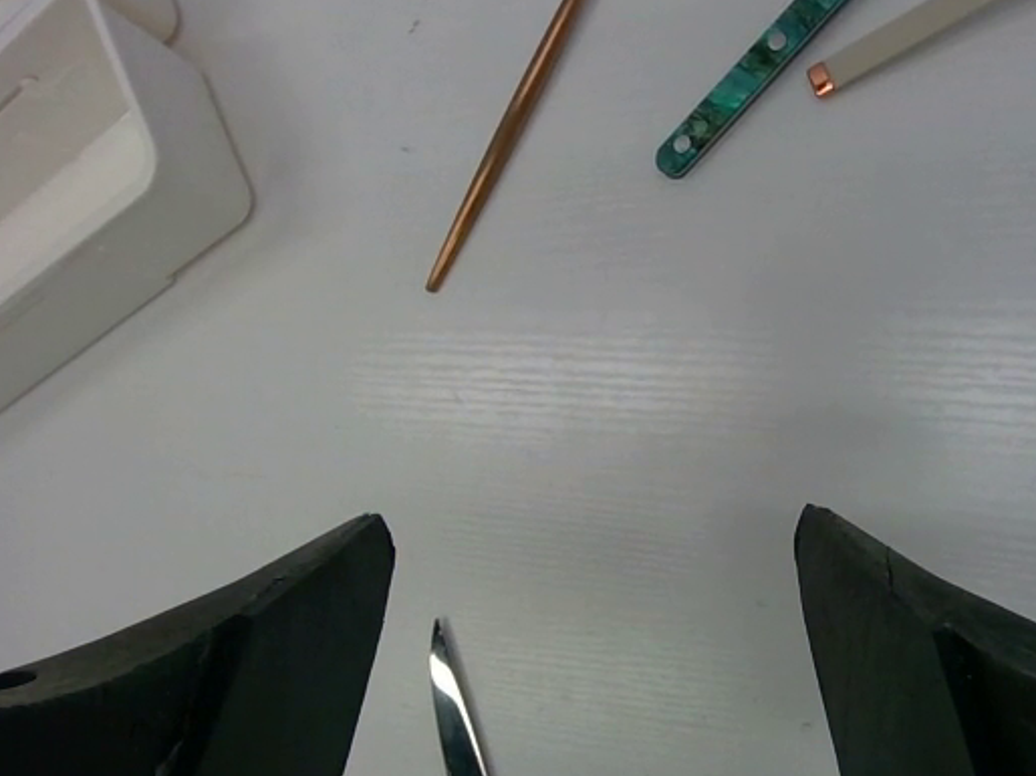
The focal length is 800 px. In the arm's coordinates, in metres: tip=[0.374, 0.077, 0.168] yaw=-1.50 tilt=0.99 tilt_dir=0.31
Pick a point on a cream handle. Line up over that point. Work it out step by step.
Cream handle: pixel (960, 15)
Where the gripper would land: (740, 503)
Offset right in the image: about 0.077 m
Offset up in the image: about 0.153 m
Image right, in the arm's axes = (cos(yaw), sin(yaw)) = (cos(-1.50), sin(-1.50)) = (0.071, -0.997)
Image up, in the arm's axes = (-sin(yaw), cos(yaw)) = (0.997, 0.071)
Move = offset right * image right + offset up * image up = 0.077 * (0.071, -0.997) + 0.153 * (0.997, 0.071) = (0.158, -0.066) m
Target = tip + move = (0.374, 0.077) + (0.158, -0.066) = (0.532, 0.011) m
Distance to move = sqrt(0.158^2 + (-0.066)^2) = 0.171 m
Already lined up (within 0.02 m)? 0.171 >= 0.02, so no
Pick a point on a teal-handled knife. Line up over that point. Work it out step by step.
Teal-handled knife: pixel (779, 55)
Where the gripper would land: (740, 503)
Offset right in the image: about 0.020 m
Offset up in the image: about 0.149 m
Image right, in the arm's axes = (cos(yaw), sin(yaw)) = (cos(-1.50), sin(-1.50)) = (0.071, -0.997)
Image up, in the arm's axes = (-sin(yaw), cos(yaw)) = (0.997, 0.071)
Move = offset right * image right + offset up * image up = 0.020 * (0.071, -0.997) + 0.149 * (0.997, 0.071) = (0.150, -0.009) m
Target = tip + move = (0.374, 0.077) + (0.150, -0.009) = (0.524, 0.068) m
Distance to move = sqrt(0.150^2 + (-0.009)^2) = 0.150 m
Already lined up (within 0.02 m)? 0.150 >= 0.02, so no
